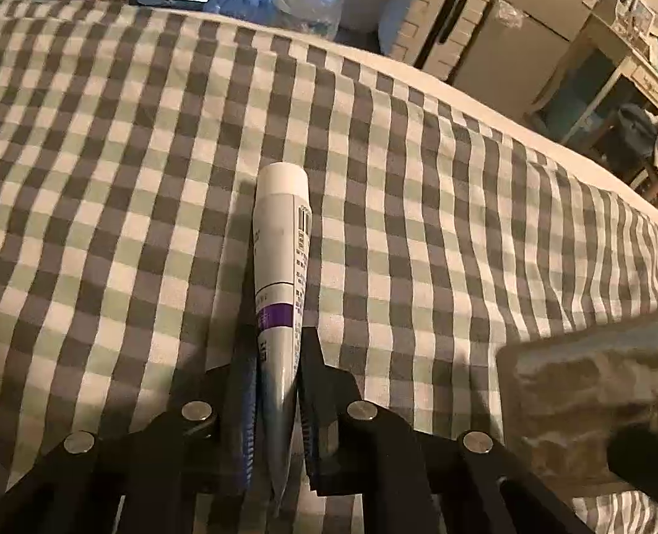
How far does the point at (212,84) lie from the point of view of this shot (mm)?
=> Depth: 144 millimeters.
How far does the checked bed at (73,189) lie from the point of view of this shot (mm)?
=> Depth: 116 millimeters.
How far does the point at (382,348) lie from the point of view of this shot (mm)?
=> Depth: 136 millimeters.
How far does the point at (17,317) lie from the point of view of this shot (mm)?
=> Depth: 93 millimeters.
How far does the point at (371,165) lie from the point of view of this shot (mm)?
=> Depth: 164 millimeters.
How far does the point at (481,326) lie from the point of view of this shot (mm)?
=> Depth: 154 millimeters.
